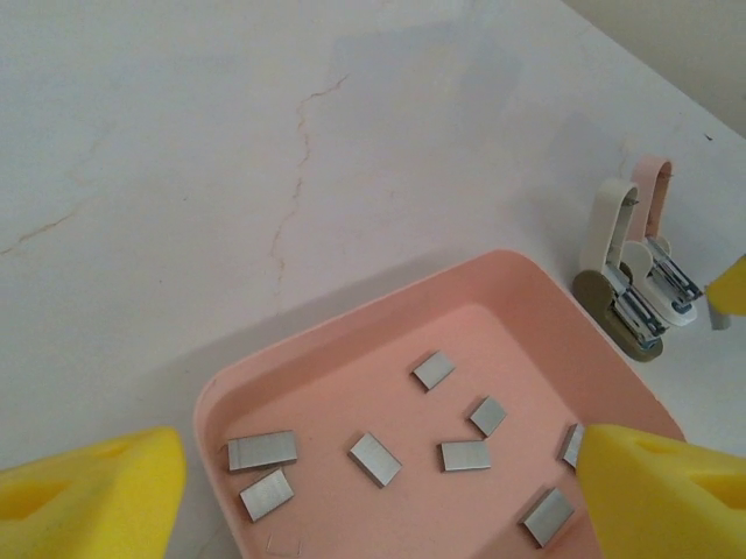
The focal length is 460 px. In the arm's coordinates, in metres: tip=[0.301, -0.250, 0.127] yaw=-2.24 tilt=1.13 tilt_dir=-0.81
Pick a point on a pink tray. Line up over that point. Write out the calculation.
Pink tray: at (335, 383)
Going straight down, the gripper lands at: (303, 535)
Error right in the image ≈ 0.010 m
Error up in the image ≈ 0.064 m
Image right, in the arm's axes = (cos(yaw), sin(yaw)) = (cos(-2.24), sin(-2.24)) = (-0.620, -0.784)
Image up, in the arm's axes = (-sin(yaw), cos(yaw)) = (0.784, -0.620)
Move = error right × image right + error up × image up = 0.010 × (-0.620, -0.784) + 0.064 × (0.784, -0.620) = (0.044, -0.048) m
Target = tip + move = (0.301, -0.250) + (0.044, -0.048) = (0.345, -0.298) m
Distance to move = √(0.044² + (-0.048)²) = 0.065 m
Lined up before the move (within 0.02 m)? 0.065 ≥ 0.02, so no
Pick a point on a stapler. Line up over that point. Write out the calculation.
Stapler: at (604, 290)
Going straight down, the gripper lands at: (303, 535)
Error right in the image ≈ 0.166 m
Error up in the image ≈ 0.132 m
Image right, in the arm's axes = (cos(yaw), sin(yaw)) = (cos(-2.24), sin(-2.24)) = (-0.620, -0.784)
Image up, in the arm's axes = (-sin(yaw), cos(yaw)) = (0.784, -0.620)
Move = error right × image right + error up × image up = 0.166 × (-0.620, -0.784) + 0.132 × (0.784, -0.620) = (0.001, -0.212) m
Target = tip + move = (0.301, -0.250) + (0.001, -0.212) = (0.302, -0.462) m
Distance to move = √(0.001² + (-0.212)²) = 0.212 m
Lined up before the move (within 0.02 m)? 0.212 ≥ 0.02, so no
